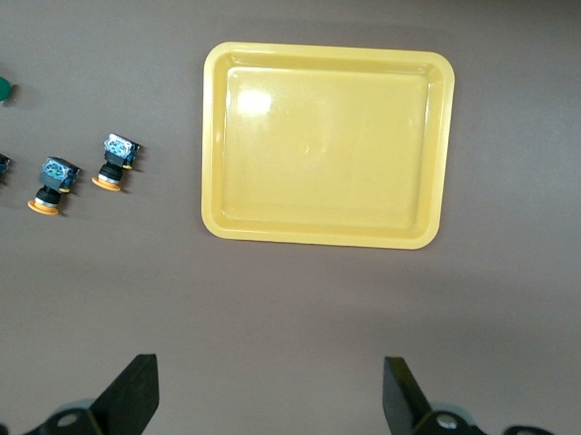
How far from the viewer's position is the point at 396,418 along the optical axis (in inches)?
5.01

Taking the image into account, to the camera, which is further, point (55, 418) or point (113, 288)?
point (113, 288)

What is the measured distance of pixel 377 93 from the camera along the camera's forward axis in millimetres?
540

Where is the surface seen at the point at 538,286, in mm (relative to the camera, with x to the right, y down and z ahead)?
(375, 105, 563)

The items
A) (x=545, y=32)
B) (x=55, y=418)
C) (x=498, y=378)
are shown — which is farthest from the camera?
(x=498, y=378)

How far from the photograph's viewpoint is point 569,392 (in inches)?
22.87

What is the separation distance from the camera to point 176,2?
540mm

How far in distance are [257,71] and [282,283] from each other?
31.1cm

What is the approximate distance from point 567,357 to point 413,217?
32.9cm

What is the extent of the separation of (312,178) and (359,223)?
95mm

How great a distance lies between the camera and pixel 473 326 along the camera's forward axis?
1.889ft

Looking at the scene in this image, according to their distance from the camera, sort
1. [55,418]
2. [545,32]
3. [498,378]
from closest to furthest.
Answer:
[55,418] → [545,32] → [498,378]

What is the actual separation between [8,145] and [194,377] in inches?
17.78

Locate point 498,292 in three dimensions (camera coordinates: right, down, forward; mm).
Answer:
(314, 114, 567)

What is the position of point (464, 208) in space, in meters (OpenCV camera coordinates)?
(0.255, -0.013, 0.554)

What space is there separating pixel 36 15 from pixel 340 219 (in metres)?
0.52

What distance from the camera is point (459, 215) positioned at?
0.56m

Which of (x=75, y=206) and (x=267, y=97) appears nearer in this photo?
(x=267, y=97)

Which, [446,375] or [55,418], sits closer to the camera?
[55,418]

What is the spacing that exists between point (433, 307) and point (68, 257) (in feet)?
1.86

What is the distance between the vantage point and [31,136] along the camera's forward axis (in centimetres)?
57.5

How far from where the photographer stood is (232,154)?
0.56m

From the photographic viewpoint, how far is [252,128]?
556 mm
